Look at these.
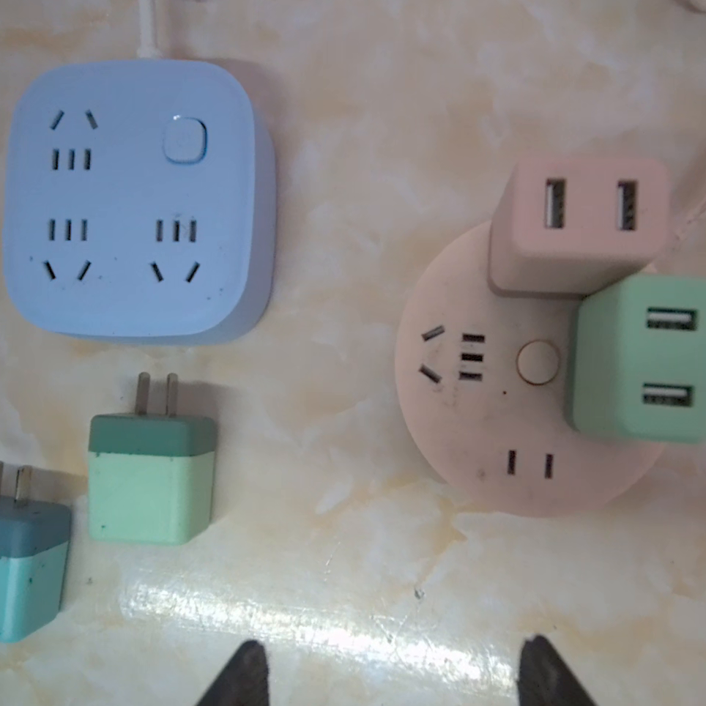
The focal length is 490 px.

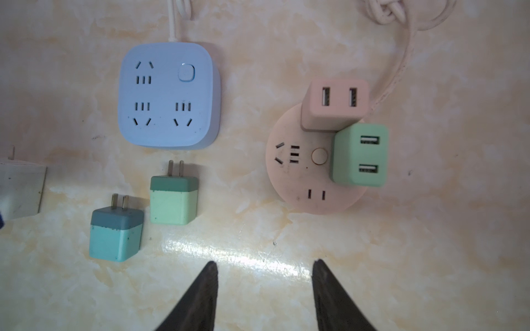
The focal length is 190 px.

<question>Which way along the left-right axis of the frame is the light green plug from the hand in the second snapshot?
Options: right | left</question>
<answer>right</answer>
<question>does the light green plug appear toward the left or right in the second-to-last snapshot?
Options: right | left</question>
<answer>right</answer>
